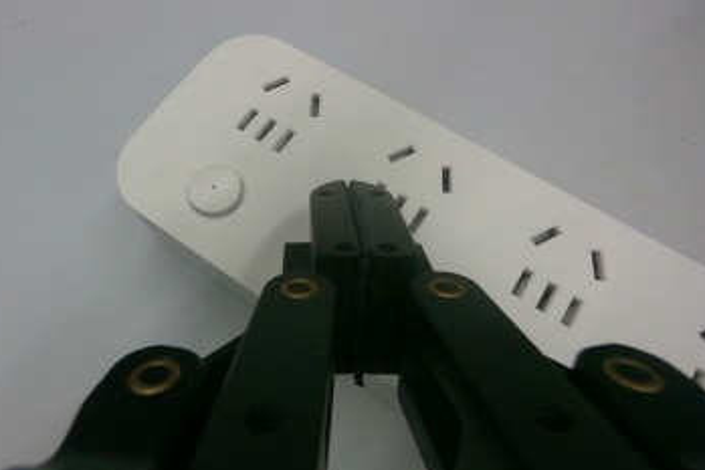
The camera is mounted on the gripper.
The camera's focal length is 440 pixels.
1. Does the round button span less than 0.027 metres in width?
yes
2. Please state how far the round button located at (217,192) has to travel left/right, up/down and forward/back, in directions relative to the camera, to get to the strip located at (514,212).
0.076 metres to the right, 0.005 metres down and 0.003 metres back
